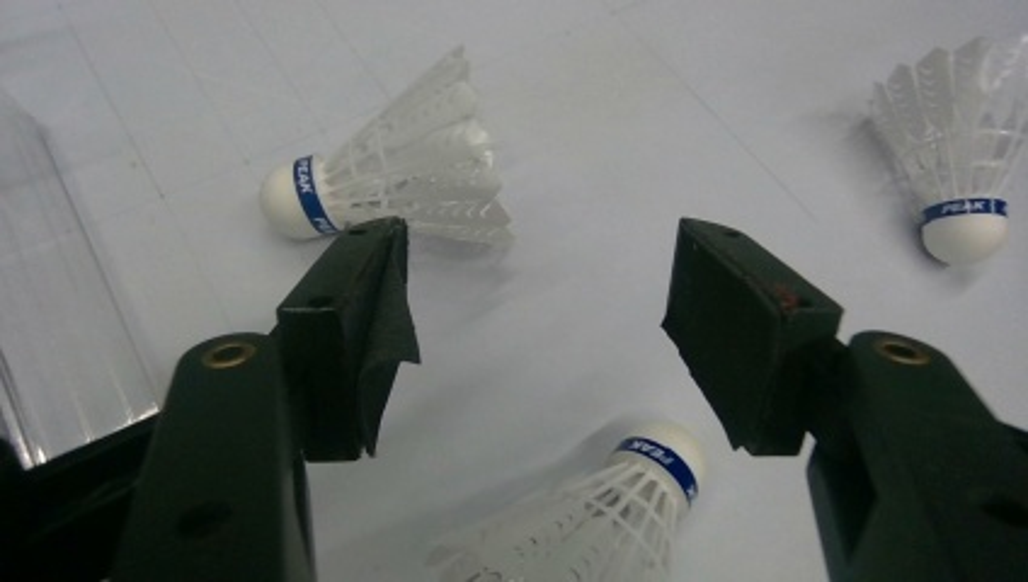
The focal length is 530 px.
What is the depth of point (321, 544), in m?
0.149
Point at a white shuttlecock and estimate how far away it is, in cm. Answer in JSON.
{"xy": [413, 170], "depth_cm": 16.8}
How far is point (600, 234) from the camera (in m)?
0.203
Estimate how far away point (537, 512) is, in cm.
12.8
